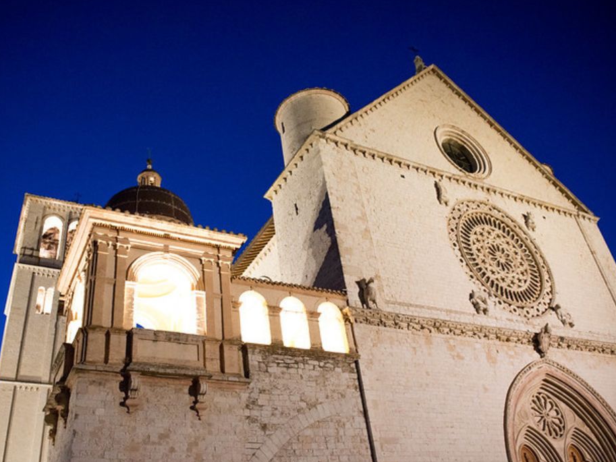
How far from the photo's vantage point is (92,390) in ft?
31.1

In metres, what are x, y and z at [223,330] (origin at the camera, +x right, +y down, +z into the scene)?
(-1.83, 2.16, 11.56)

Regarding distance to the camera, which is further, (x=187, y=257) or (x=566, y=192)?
(x=566, y=192)

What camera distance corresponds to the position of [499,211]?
66.2ft

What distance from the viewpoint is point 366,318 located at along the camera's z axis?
13808 mm

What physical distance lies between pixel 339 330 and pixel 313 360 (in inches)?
56.4

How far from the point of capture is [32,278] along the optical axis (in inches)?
1196

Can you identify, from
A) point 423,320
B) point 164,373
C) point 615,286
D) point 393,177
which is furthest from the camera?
point 615,286

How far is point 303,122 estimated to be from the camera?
65.3 feet

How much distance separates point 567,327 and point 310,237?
9.23 m

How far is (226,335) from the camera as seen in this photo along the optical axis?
11.5m

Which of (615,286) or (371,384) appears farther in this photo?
(615,286)

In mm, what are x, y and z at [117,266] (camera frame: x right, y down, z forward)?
(-4074, 762, 11276)

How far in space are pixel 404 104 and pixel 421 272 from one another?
7383mm

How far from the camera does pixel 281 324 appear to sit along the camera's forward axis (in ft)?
42.1

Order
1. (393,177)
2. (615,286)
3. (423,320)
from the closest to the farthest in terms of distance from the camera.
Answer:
(423,320) < (393,177) < (615,286)

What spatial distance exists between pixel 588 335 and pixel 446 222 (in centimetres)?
625

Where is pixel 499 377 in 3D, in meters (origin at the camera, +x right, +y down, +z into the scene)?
(5.29, 4.06, 15.30)

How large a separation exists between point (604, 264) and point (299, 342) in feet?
48.0

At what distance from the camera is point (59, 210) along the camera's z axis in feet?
113

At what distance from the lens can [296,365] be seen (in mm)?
12101

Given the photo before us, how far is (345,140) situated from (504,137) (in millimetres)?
8816

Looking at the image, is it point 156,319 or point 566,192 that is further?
point 566,192
